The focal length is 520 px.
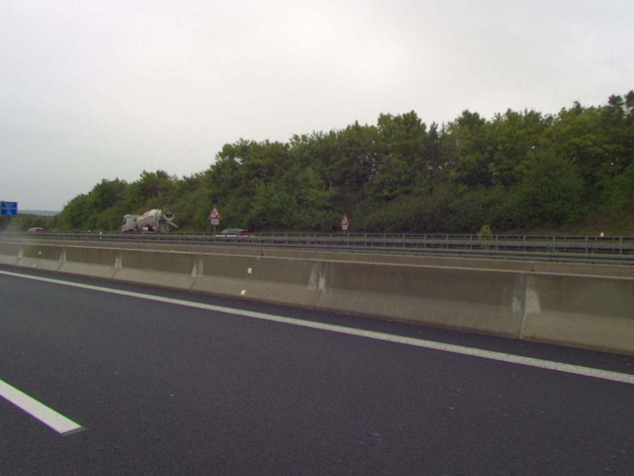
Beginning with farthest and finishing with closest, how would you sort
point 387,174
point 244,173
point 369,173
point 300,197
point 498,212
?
point 244,173 > point 300,197 > point 369,173 > point 387,174 > point 498,212

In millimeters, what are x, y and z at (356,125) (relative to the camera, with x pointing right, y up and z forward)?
(4819, 13207, 61940)

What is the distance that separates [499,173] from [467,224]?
17.9ft

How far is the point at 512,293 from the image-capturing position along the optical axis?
6.63m

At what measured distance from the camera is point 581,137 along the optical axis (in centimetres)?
4305

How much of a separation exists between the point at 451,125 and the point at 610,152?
21.7 metres

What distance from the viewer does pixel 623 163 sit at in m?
41.9

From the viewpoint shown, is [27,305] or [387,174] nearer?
[27,305]

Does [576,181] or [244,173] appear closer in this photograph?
[576,181]

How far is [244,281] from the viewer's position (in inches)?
398

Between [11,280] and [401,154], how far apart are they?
149 feet

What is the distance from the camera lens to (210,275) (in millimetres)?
10866

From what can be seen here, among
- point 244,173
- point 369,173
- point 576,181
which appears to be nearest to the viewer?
point 576,181

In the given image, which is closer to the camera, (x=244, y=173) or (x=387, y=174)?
(x=387, y=174)

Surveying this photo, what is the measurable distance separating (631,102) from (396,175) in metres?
21.3

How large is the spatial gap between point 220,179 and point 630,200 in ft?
177

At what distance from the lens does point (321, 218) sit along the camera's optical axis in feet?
185

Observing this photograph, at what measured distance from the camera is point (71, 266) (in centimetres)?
1543

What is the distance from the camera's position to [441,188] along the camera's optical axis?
161 feet

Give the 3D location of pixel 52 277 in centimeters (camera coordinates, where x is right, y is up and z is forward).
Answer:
(-761, -110, 1510)

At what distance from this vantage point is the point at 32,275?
15792 mm

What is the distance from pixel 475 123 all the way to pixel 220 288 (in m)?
52.7

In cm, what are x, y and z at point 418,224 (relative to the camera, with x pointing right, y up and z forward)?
(970, 128, 4938)
